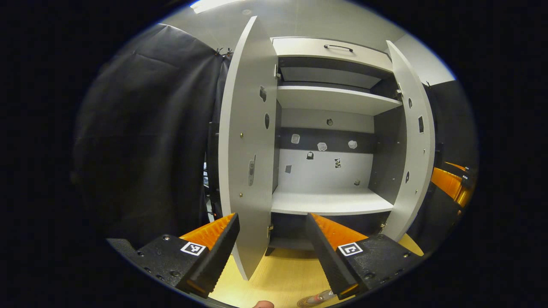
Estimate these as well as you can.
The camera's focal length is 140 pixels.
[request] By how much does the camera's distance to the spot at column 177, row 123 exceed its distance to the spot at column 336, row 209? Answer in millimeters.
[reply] 129 mm
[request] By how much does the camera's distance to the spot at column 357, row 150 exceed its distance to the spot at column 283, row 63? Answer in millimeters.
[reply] 179 mm
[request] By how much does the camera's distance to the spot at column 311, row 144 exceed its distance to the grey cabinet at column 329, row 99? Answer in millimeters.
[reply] 197 mm
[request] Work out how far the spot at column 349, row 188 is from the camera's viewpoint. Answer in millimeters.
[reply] 612 mm
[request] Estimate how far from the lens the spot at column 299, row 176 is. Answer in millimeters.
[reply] 672 mm
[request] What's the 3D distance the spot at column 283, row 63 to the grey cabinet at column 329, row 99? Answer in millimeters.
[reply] 246 mm
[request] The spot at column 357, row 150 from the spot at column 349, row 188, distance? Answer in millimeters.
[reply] 221 mm
